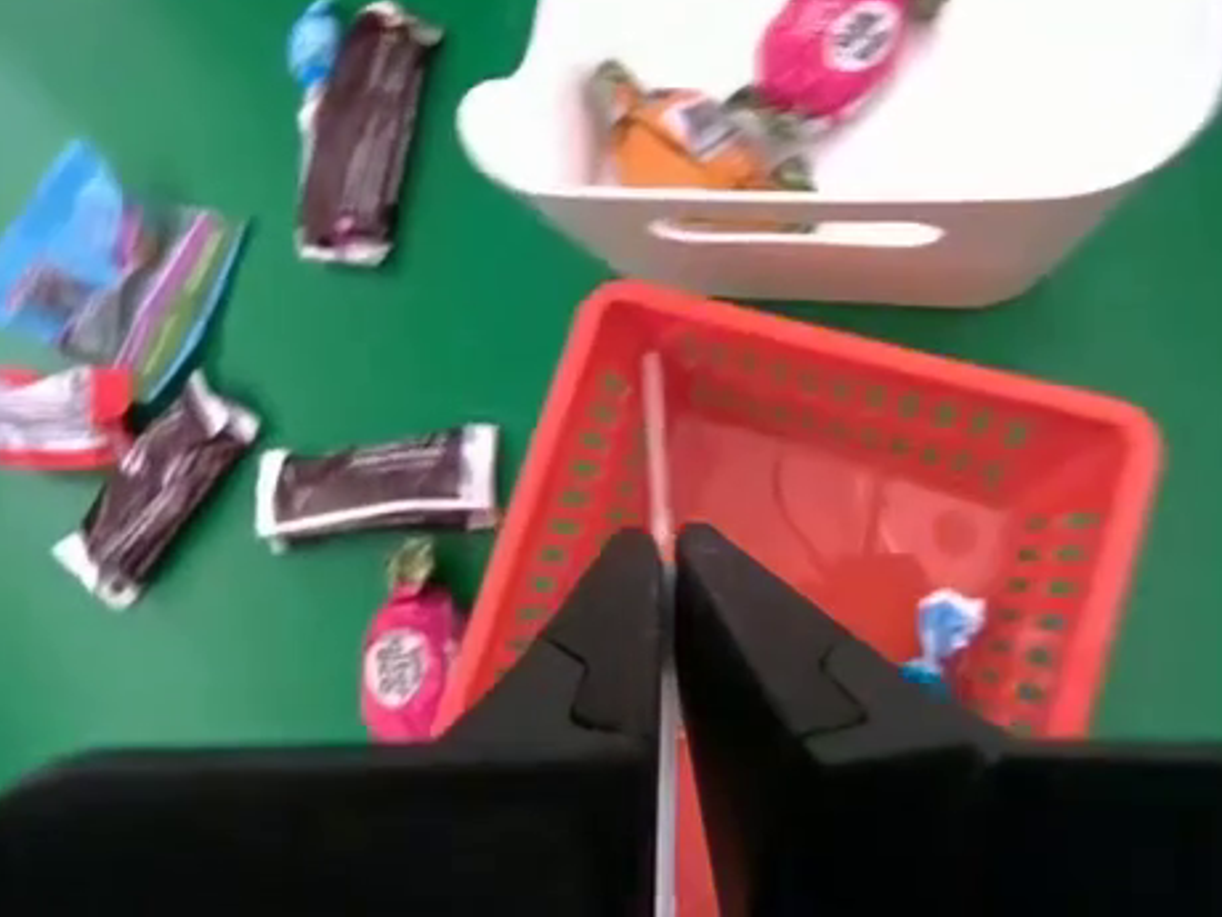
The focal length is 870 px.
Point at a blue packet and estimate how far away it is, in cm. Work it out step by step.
Position in the image: (104, 269)
Edge pixels: (61, 351), (137, 202)
Size in pixels = √((137 - 61)² + (351 - 202)²) = 167 px
Actual size ≈ 5.8 cm
Distance from the camera = focal length · actual size / size in pixels = 870 · 5.8 / 167 = 30.2 cm
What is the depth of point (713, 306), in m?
0.181
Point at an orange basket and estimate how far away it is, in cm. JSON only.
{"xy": [907, 474], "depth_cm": 21.1}
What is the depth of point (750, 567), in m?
0.092
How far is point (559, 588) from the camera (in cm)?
20.2
